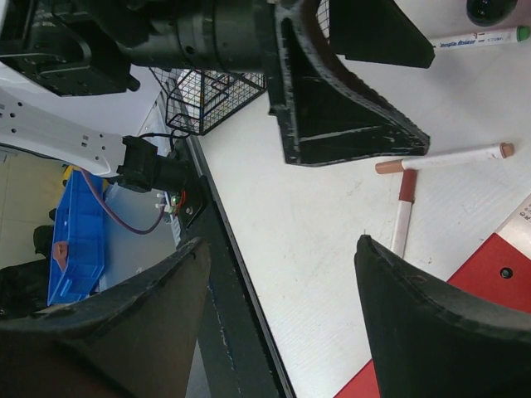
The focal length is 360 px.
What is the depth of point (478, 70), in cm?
32.0
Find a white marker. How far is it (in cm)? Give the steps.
Location: (498, 151)
Edges: (376, 170), (514, 148)
Span in pixels = √((514 - 376)² + (170 - 148)²) = 140 px
Physical span ≈ 12.2 cm
Depth = focal length × physical span / span in pixels = 360 × 12.2 / 140 = 31.4 cm
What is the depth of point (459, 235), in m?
0.306
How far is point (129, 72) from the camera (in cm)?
25.4
